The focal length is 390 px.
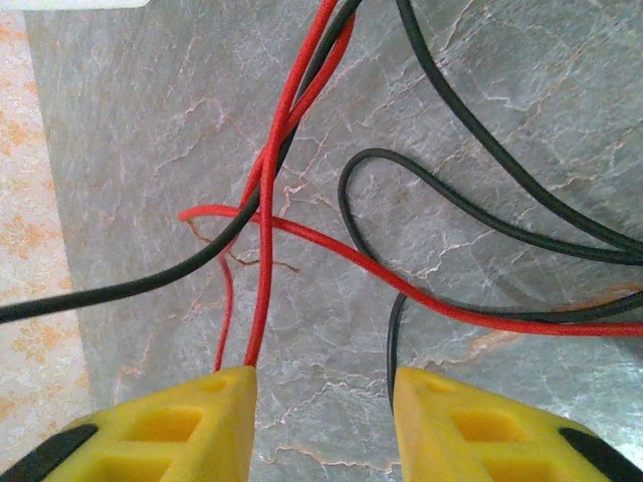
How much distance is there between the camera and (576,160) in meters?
0.10

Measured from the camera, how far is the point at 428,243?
13.6 centimetres

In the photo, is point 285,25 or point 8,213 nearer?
point 285,25

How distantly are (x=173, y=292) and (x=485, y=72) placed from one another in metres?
0.25

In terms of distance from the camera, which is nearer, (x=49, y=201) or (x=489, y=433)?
(x=489, y=433)

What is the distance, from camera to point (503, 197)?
0.381ft

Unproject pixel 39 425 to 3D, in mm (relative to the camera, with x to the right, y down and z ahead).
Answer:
(-380, 249, 518)

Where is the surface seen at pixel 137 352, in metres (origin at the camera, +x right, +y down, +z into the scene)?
(-0.171, 0.105, 0.354)

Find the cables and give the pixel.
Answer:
[263,261]

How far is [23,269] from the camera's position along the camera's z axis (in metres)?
0.52

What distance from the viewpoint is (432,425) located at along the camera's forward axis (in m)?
0.07

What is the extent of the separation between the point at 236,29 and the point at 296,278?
0.418 ft

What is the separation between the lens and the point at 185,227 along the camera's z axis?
25.8 cm

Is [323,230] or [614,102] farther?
[323,230]

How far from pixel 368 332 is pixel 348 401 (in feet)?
0.12

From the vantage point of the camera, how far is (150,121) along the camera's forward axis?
0.903ft

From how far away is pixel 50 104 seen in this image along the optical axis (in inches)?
17.88

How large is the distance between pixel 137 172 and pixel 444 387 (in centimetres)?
29.2
